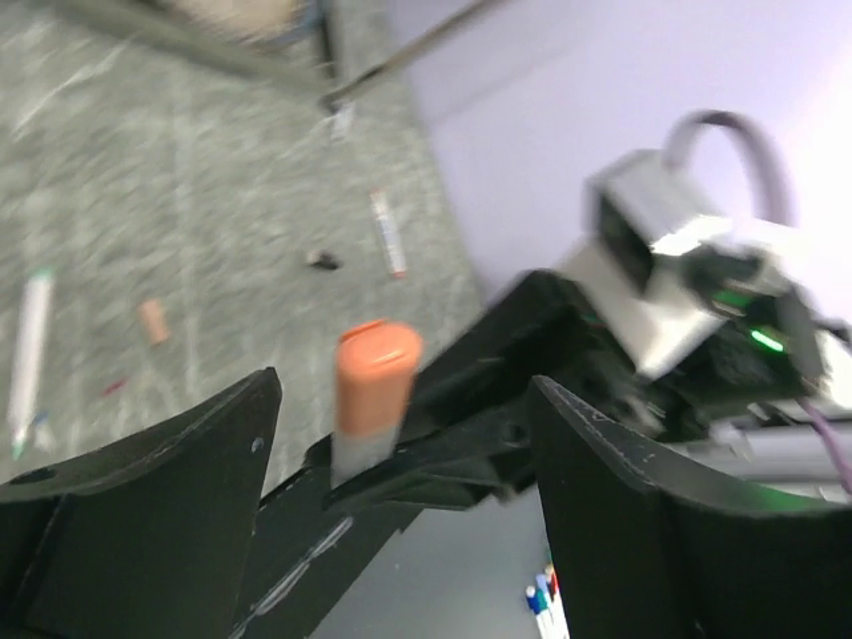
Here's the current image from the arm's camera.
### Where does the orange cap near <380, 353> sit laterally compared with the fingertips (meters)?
Left by 0.006 metres

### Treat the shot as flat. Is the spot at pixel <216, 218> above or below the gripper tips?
Above

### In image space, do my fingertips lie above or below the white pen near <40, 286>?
Below

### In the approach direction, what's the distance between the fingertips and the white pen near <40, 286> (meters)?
0.134 metres

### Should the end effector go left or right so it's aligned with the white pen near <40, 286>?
Left

